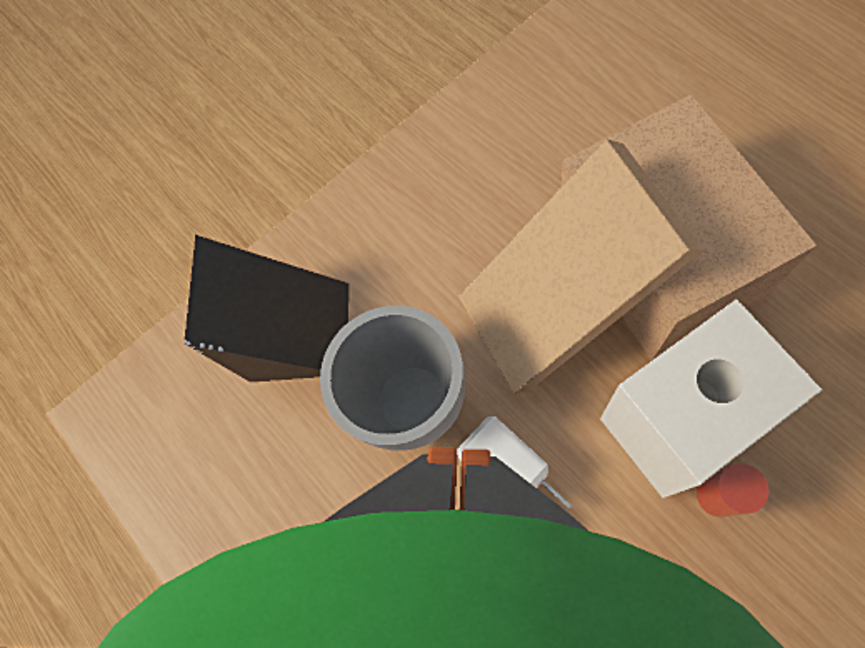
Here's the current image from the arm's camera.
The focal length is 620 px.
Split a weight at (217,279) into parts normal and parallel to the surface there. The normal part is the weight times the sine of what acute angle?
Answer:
Approx. 38°.
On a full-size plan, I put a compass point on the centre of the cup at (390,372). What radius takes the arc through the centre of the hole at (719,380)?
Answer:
Approx. 5.6 inches.
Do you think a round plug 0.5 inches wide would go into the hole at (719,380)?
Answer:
Yes.
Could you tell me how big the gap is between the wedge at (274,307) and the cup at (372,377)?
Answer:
Approx. 0.7 inches.
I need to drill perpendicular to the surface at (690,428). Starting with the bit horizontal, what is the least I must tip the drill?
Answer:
Approx. 90°.
